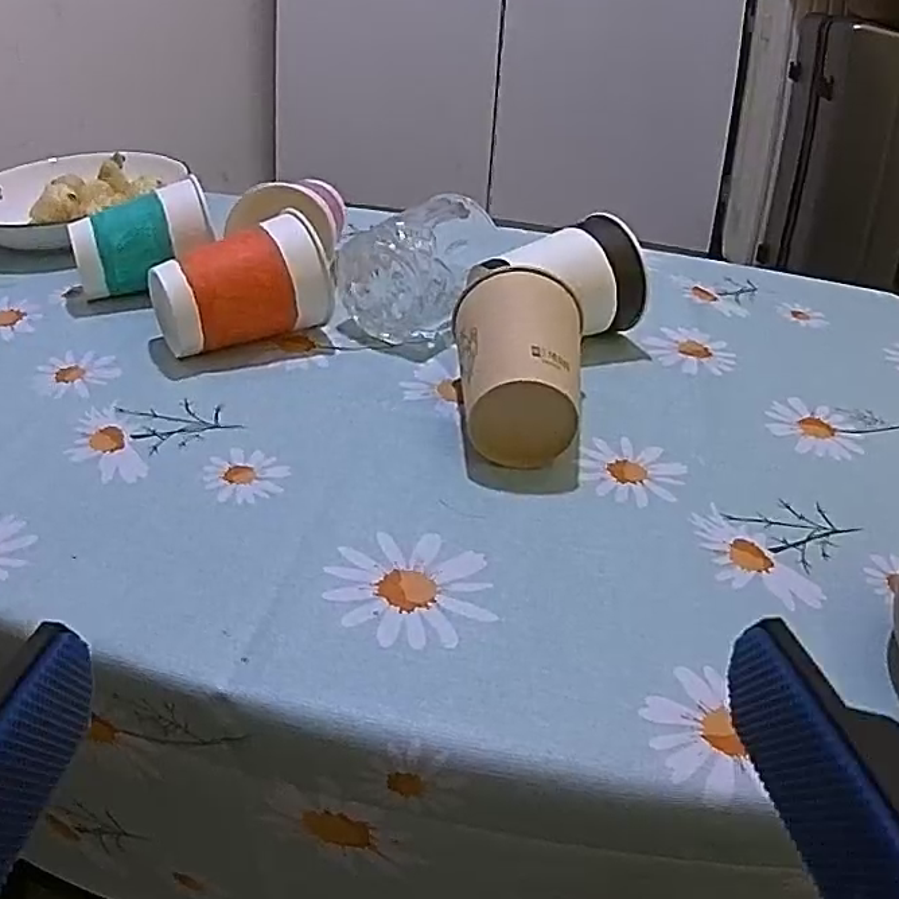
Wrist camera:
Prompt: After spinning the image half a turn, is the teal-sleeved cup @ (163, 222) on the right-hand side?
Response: yes

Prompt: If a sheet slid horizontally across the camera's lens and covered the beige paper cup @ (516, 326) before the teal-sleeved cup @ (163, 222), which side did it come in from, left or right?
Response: right

